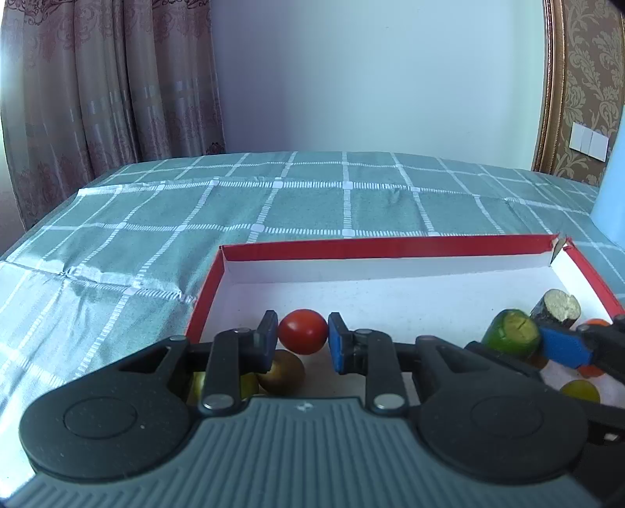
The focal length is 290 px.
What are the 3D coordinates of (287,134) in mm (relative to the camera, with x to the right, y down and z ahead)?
(-67, -444, 1074)

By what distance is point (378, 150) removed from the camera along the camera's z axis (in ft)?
3.236

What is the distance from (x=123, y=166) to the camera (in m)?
0.531

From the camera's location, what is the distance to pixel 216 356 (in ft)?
0.268

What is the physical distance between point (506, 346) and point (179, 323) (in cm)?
20.2

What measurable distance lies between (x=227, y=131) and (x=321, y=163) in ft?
2.850

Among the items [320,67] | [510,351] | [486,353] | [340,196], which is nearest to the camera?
[486,353]

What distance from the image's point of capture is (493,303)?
187mm

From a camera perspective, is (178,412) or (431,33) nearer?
(178,412)

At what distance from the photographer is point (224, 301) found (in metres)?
0.197

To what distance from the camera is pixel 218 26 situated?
878 millimetres

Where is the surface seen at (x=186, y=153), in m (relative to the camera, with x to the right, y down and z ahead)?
(-0.464, -0.372, 1.035)

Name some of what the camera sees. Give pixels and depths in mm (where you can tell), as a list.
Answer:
- brownish-gold fruit (283, 371): 134 mm
- yellow ball (580, 391)
- red tomato (303, 331): 140 mm
- checked cloth (274, 203): 333 mm

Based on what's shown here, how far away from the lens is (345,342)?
0.337 feet

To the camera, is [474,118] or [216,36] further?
[216,36]

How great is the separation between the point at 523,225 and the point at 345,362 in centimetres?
32.6

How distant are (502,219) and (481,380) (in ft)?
1.031

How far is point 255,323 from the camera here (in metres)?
0.187
